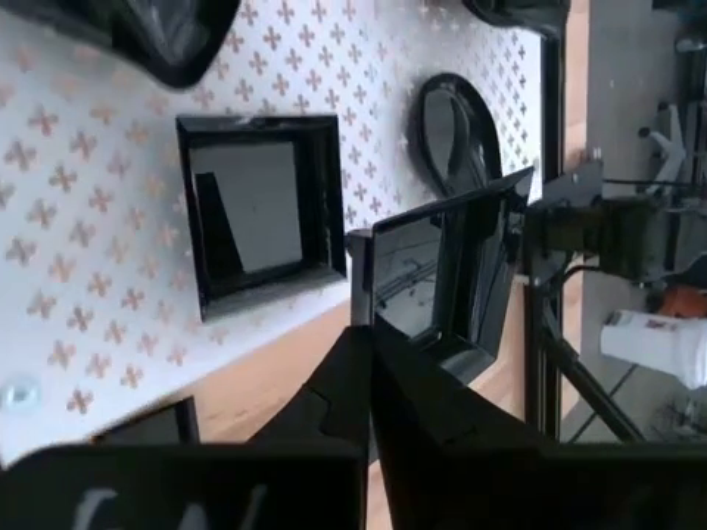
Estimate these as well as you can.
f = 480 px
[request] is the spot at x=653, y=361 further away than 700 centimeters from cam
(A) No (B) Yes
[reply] (A) No
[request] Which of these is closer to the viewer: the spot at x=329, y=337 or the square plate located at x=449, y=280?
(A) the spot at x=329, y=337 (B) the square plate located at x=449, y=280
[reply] (B) the square plate located at x=449, y=280
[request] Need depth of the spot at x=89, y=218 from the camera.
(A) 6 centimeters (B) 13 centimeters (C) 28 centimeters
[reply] (B) 13 centimeters
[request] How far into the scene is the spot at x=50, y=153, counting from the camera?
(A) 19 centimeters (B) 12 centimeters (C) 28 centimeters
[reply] (B) 12 centimeters
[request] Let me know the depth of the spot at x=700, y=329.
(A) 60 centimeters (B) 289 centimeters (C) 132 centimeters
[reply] (B) 289 centimeters
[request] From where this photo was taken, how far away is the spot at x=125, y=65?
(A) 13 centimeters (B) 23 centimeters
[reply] (A) 13 centimeters
